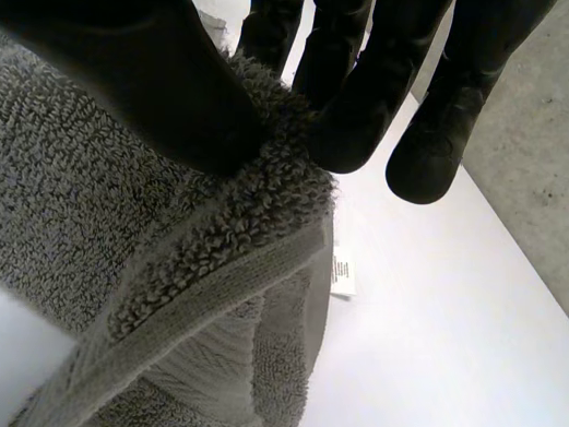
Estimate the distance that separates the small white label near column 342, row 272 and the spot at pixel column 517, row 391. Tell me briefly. It's about 230mm.
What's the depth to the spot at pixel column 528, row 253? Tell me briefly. Estimated at 648mm.
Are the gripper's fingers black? Yes, the gripper's fingers are black.
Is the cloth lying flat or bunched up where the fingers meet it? Bunched up
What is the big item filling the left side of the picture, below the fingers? It is a grey terry cloth towel.
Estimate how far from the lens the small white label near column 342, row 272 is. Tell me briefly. It's about 354mm away.
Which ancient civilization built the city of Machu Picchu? The Inca civilization built Machu Picchu.
